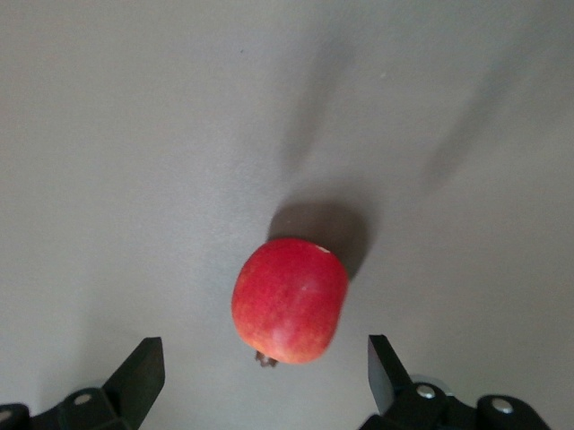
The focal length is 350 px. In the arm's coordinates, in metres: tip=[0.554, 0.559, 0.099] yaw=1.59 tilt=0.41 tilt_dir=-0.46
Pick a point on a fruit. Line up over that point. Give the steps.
Fruit: at (290, 291)
Where the gripper would land: (278, 303)
Error right in the image ≈ 0.006 m
Error up in the image ≈ 0.005 m
Image right, in the arm's axes = (cos(yaw), sin(yaw)) = (cos(1.59), sin(1.59)) = (-0.019, 1.000)
Image up, in the arm's axes = (-sin(yaw), cos(yaw)) = (-1.000, -0.019)
Move = error right * image right + error up * image up = 0.006 * (-0.019, 1.000) + 0.005 * (-1.000, -0.019) = (-0.005, 0.006) m
Goal = tip + move = (0.554, 0.559) + (-0.005, 0.006) = (0.549, 0.565) m
Length of the move = sqrt((-0.005)^2 + 0.006^2) = 0.008 m
Lined up before moving (within 0.02 m)? 0.008 < 0.02, so yes
